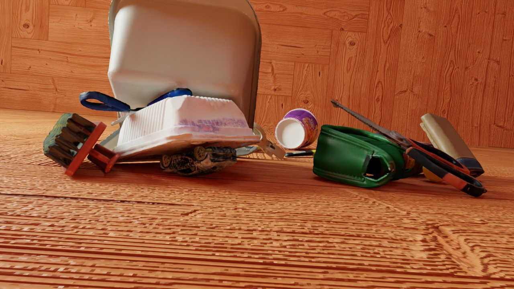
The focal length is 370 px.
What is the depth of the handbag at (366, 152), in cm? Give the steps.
Edge pixels: (316, 146), (420, 172)
True size across the view ≈ 14.7 cm
Size in the image = √((420 - 316)² + (172 - 146)²) = 107 px
Depth = focal length · true size / size in the image = 370 · 14.7 / 107 = 50.8 cm
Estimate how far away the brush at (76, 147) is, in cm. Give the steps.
Edge pixels: (44, 155), (119, 155)
True size across the view ≈ 8.7 cm
Size in the image = 119 - 44 = 75 px
Depth = focal length · true size / size in the image = 370 · 8.7 / 75 = 42.9 cm
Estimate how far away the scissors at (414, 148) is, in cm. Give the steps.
Edge pixels: (335, 101), (477, 196)
True size across the view ≈ 22.5 cm
Size in the image = √((477 - 335)² + (196 - 101)²) = 171 px
Depth = focal length · true size / size in the image = 370 · 22.5 / 171 = 48.7 cm
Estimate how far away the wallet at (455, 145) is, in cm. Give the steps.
Edge pixels: (426, 113), (474, 177)
True size across the view ≈ 13.4 cm
Size in the image = √((474 - 426)² + (177 - 113)²) = 80 px
Depth = focal length · true size / size in the image = 370 · 13.4 / 80 = 62.0 cm
